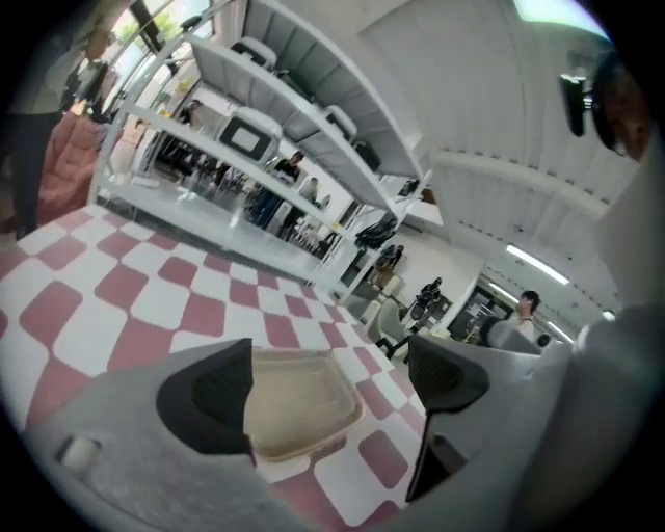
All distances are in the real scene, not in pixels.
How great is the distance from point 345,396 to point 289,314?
0.222 meters

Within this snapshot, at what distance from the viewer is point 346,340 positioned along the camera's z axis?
40.8 centimetres

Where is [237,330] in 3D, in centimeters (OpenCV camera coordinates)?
(-16.5, 11.5, 23.5)

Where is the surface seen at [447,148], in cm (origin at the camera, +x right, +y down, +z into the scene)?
(199.4, -203.8, 199.2)

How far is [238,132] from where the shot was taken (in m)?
0.615

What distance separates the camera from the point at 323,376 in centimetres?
25.2

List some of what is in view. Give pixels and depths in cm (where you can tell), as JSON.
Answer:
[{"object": "container", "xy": [298, 400], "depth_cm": 18.4}, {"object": "table", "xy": [125, 301]}]

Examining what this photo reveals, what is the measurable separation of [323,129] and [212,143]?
64.0cm

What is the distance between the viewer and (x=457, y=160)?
6.306ft

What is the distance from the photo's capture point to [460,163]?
190.0 centimetres

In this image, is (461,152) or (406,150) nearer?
(406,150)

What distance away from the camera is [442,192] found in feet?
10.137

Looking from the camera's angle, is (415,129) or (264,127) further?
(415,129)

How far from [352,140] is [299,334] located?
4.807 feet

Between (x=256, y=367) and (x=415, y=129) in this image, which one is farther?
(x=415, y=129)

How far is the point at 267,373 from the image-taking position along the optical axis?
199 mm

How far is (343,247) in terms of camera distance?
211.4 centimetres

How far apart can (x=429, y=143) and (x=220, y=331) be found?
3193 millimetres
